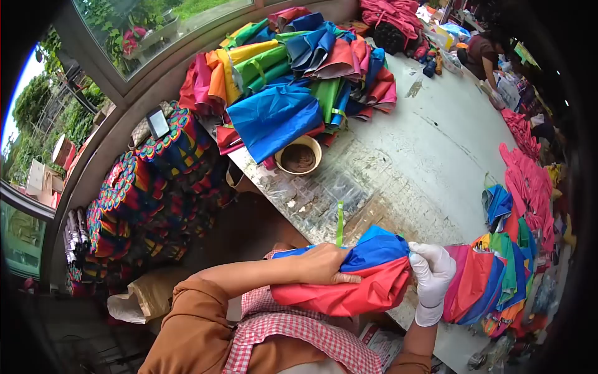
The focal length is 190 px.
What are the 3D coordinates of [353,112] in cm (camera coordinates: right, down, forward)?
(24.6, -32.6, 70.5)

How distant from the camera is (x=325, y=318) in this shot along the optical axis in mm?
347

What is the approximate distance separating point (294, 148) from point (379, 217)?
36.0cm

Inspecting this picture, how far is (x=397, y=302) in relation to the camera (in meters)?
0.234

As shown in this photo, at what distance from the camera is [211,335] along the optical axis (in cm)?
16.3

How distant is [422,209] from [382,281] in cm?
49.5

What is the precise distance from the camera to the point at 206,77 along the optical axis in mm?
570

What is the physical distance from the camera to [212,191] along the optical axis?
3.433ft

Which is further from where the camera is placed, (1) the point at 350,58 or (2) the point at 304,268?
(1) the point at 350,58

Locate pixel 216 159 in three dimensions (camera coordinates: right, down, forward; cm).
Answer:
(-36.8, -16.0, 86.7)

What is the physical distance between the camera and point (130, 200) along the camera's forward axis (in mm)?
561

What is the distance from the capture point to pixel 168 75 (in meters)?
0.561

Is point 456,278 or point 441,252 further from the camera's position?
point 456,278

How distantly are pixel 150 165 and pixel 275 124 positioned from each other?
0.516 meters

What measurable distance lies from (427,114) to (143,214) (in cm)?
145.5

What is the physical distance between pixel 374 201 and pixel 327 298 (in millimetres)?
399

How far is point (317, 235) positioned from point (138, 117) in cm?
84.6

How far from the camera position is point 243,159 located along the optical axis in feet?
2.207

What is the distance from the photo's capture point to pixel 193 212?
988mm

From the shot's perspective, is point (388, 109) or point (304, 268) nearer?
point (304, 268)

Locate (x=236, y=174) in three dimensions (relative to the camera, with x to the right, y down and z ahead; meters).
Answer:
(-0.254, -0.080, 0.838)

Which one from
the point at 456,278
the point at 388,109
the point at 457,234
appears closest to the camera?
the point at 456,278

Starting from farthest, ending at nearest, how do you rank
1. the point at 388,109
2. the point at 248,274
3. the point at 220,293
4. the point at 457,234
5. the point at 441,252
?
the point at 388,109 → the point at 457,234 → the point at 248,274 → the point at 220,293 → the point at 441,252
